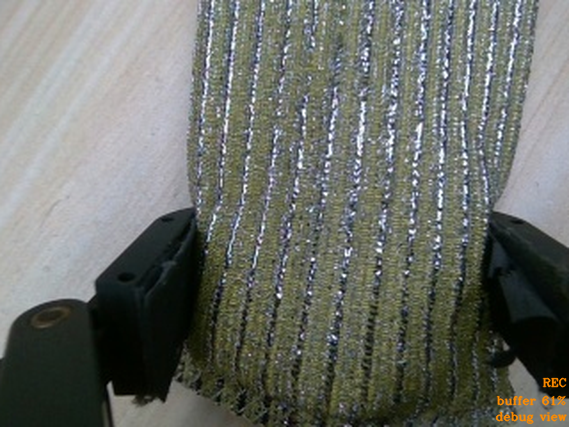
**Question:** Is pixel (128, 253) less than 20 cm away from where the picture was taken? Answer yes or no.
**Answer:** yes

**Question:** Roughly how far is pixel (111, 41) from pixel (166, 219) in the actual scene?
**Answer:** 6.5 cm

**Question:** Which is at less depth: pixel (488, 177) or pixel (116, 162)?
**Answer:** pixel (488, 177)

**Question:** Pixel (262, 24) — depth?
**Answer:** 8.8 cm

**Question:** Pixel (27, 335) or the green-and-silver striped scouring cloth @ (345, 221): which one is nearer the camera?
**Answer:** pixel (27, 335)

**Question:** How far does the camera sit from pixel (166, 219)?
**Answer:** 8.8 cm

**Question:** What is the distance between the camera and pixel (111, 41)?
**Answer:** 11.7 cm

